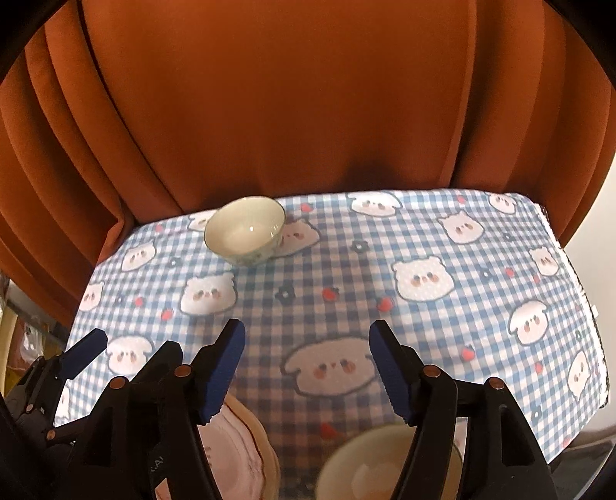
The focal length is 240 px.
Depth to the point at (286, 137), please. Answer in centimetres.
I'd say 36 cm.
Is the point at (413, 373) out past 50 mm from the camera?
Yes.
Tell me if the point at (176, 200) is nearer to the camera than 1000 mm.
Yes.
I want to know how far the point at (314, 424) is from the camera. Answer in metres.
Close to 0.23 m.
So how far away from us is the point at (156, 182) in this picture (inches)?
The camera is 16 in from the point at (156, 182).
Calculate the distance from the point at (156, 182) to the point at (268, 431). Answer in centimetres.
That's roughly 48 cm.
